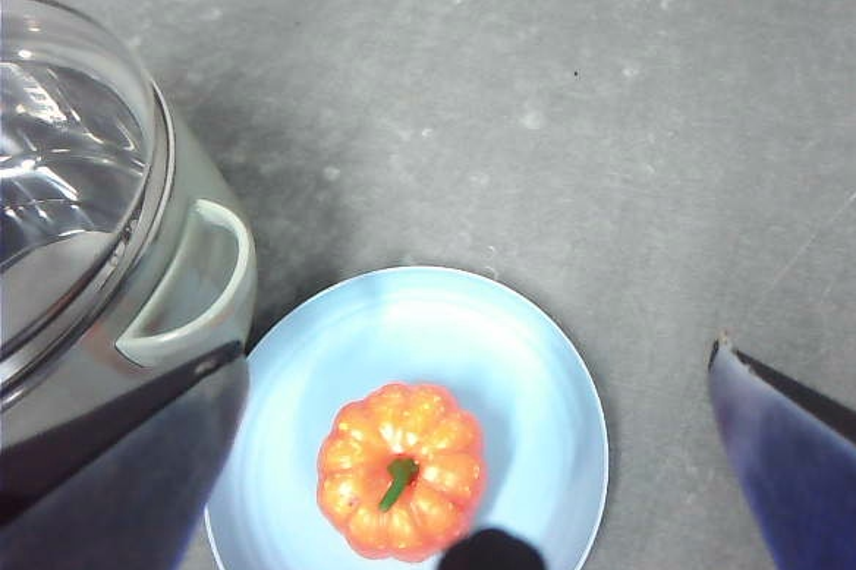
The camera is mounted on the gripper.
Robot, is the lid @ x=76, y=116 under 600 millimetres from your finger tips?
yes
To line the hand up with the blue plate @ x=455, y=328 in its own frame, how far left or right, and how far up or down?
left by 14 millimetres, down by 120 millimetres
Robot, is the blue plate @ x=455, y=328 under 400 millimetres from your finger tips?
yes
